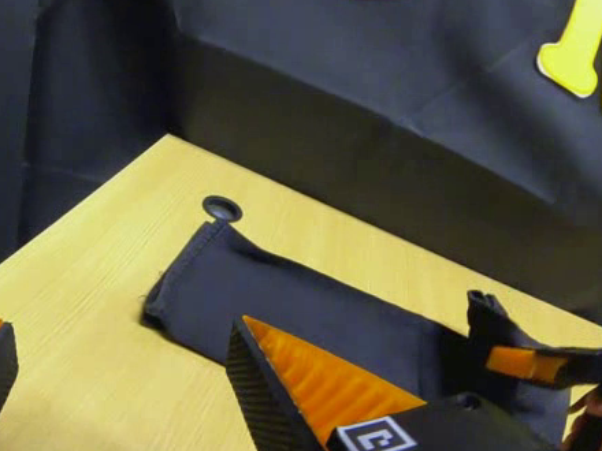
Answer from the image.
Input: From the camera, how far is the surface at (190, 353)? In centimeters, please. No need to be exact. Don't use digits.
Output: Twenty-nine centimetres.
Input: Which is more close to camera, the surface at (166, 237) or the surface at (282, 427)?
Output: The surface at (282, 427).
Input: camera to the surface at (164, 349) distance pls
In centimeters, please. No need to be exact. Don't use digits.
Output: Twenty-eight centimetres.
